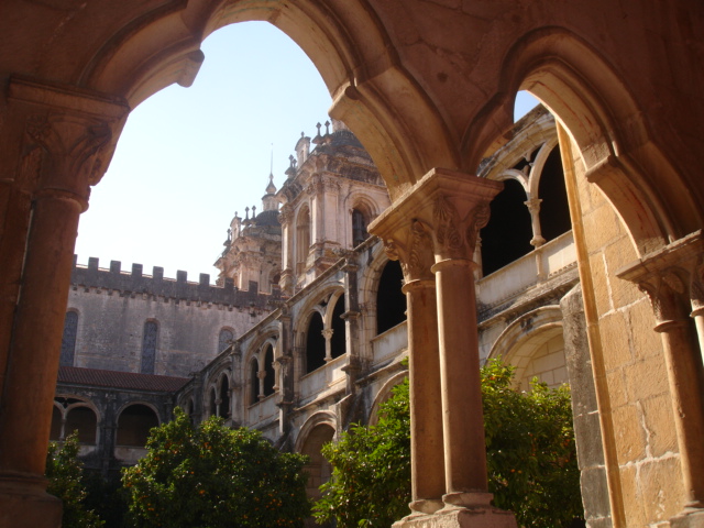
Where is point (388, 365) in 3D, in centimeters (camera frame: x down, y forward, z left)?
(231, 1823, -84)

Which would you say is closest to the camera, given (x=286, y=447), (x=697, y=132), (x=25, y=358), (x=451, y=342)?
(x=25, y=358)

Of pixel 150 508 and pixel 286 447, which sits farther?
pixel 286 447

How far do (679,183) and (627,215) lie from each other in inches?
15.1

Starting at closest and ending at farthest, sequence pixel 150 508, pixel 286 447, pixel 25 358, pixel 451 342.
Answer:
1. pixel 25 358
2. pixel 451 342
3. pixel 150 508
4. pixel 286 447

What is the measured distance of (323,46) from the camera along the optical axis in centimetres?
506

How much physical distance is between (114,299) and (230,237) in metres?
13.8

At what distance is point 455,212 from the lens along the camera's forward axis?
15.6 feet

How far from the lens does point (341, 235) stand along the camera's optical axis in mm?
32500

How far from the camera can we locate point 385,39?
492 centimetres

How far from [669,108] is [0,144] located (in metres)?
4.30

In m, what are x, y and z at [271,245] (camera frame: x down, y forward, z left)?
(-1.02, 45.03, 4.53)

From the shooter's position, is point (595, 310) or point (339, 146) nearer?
point (595, 310)

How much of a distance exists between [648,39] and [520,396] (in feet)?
17.7

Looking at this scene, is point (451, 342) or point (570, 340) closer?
point (451, 342)

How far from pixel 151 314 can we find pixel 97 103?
36878mm

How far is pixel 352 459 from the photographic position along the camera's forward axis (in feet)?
34.2

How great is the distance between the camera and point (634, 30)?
5746mm

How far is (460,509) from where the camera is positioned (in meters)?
3.94

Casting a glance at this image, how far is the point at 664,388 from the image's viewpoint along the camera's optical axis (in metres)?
5.13

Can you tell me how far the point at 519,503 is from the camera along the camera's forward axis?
9.24m

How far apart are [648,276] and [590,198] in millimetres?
1031

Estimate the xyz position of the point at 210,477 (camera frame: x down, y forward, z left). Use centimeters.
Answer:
(451, 1695, 298)
